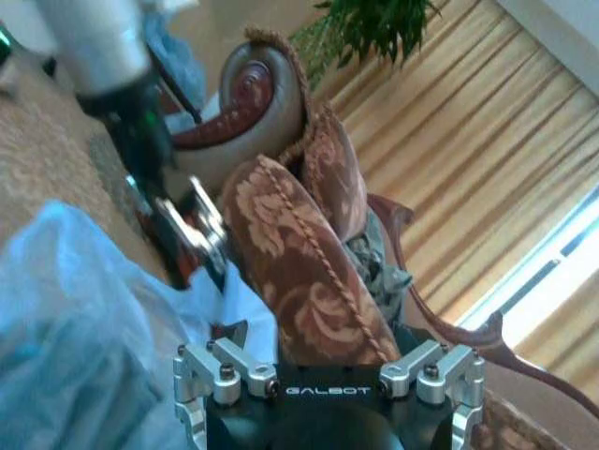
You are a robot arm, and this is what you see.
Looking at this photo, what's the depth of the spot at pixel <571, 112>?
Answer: 223.2 cm
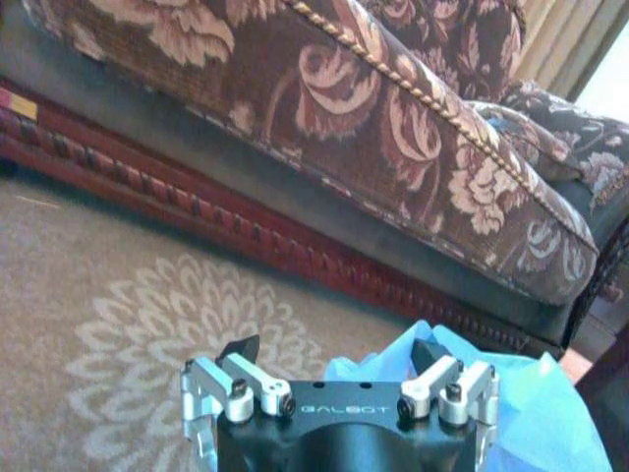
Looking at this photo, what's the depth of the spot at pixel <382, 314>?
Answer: 91.9 cm
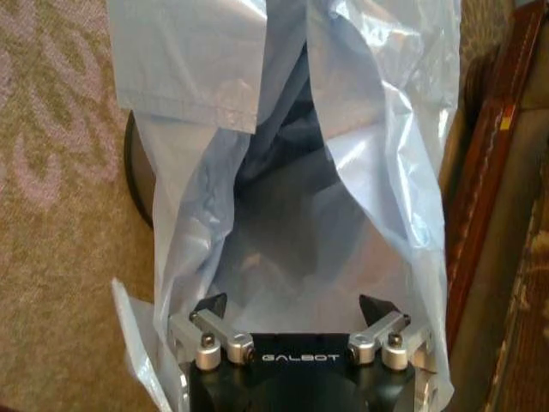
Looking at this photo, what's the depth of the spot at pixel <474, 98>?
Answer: 82.0 cm
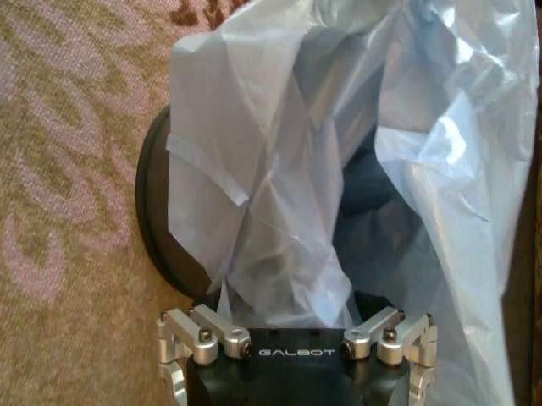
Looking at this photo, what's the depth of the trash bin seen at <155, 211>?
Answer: 31.9 cm
